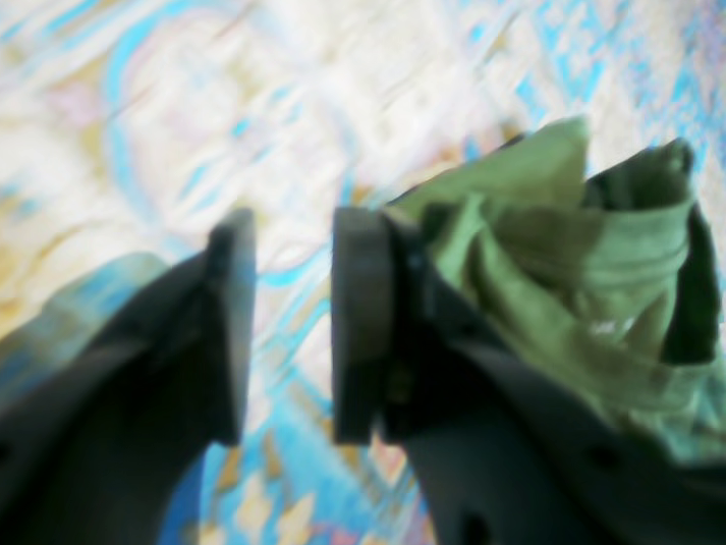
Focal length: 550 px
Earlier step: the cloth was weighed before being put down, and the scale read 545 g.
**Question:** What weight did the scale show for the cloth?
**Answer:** 545 g

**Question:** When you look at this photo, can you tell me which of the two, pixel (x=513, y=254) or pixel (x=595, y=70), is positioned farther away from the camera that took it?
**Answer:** pixel (x=595, y=70)

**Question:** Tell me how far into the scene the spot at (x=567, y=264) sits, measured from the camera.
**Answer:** around 20.8 centimeters

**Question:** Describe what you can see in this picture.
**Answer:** A crumpled green cloth lies on a white surface with blue and yellowish patterns, with two blurry dark gripper fingers in front.

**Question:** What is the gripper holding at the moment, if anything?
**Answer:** Nothing clearly in its grip

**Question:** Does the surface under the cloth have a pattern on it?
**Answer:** Yes, the surface is covered in a colourful pattern.

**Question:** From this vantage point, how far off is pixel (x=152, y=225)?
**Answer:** around 13.8 centimeters

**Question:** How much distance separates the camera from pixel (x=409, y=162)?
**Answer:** around 22.1 centimeters

